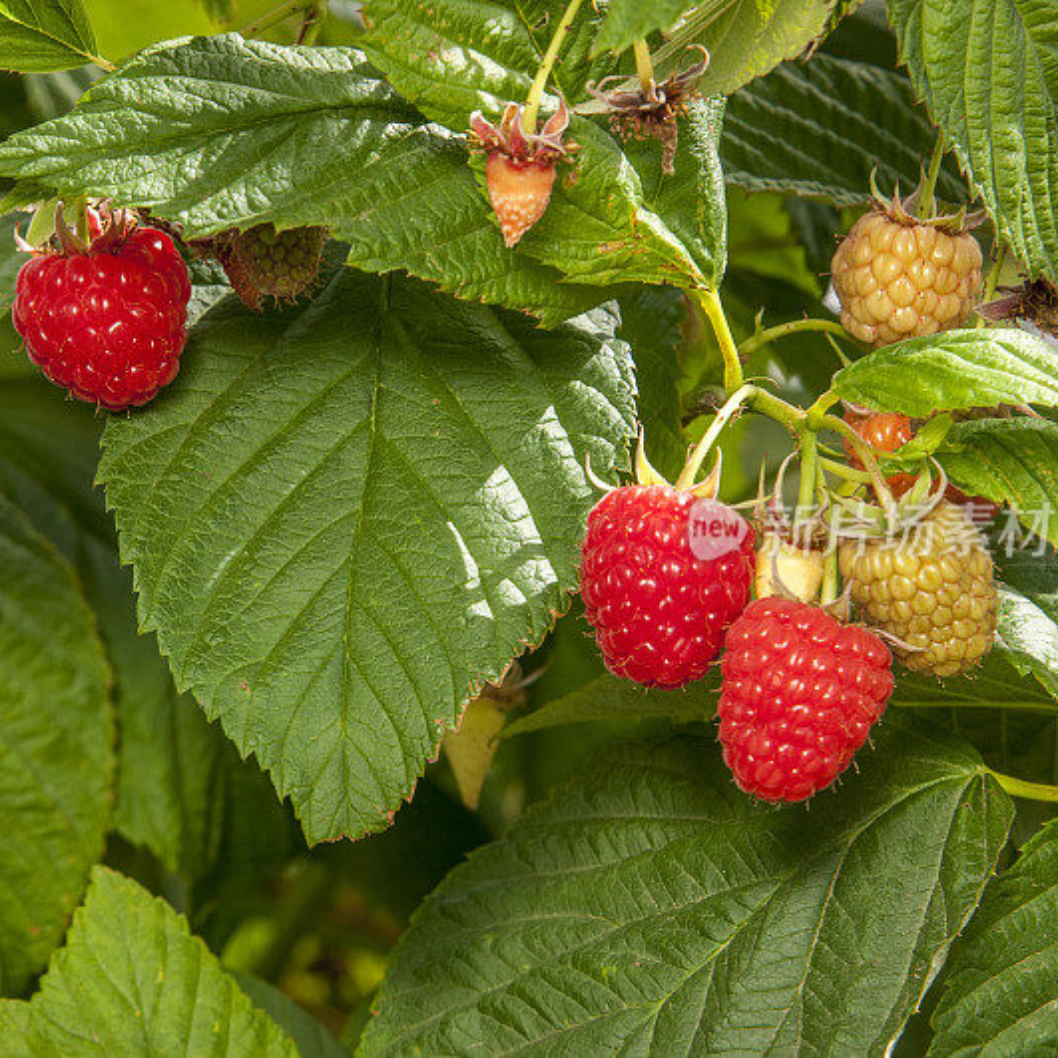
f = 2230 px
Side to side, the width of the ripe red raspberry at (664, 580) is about 2cm.
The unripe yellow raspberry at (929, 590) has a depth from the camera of 23cm.
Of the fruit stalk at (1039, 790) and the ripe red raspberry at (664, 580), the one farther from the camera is the fruit stalk.
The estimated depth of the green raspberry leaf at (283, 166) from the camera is 24cm.
